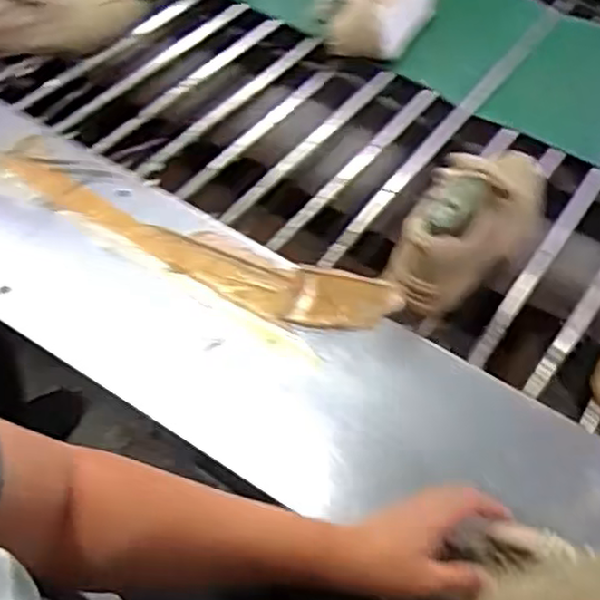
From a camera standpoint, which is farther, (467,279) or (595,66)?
(595,66)

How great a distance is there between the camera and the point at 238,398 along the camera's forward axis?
0.73m

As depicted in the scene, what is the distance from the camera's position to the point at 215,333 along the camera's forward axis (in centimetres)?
77.6

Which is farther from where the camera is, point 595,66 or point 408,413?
point 595,66

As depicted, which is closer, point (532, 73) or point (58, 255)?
point (58, 255)

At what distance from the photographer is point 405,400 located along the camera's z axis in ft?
2.34

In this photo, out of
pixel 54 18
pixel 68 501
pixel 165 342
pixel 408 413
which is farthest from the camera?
pixel 54 18

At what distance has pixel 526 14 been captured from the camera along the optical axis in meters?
1.33

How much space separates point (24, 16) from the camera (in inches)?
44.09

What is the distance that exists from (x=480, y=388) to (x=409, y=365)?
79 millimetres

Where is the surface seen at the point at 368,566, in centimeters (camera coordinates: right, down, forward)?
(5.1, 20.0, 51.9)

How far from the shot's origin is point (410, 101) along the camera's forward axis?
44.63 inches

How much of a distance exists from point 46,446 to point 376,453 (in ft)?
1.02

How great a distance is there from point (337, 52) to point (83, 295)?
24.56 inches

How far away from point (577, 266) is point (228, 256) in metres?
0.83

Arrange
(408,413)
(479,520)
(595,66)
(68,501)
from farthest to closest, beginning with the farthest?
1. (595,66)
2. (408,413)
3. (479,520)
4. (68,501)

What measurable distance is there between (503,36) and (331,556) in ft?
3.50

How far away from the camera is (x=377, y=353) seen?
0.76 m

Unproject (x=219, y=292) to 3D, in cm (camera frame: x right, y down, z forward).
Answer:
(-9.0, -0.8, 80.7)

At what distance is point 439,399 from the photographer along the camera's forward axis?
713 mm

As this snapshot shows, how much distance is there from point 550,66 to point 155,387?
90.2 centimetres

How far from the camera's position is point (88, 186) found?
926mm

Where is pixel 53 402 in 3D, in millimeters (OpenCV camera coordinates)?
(-243, 103, 718)
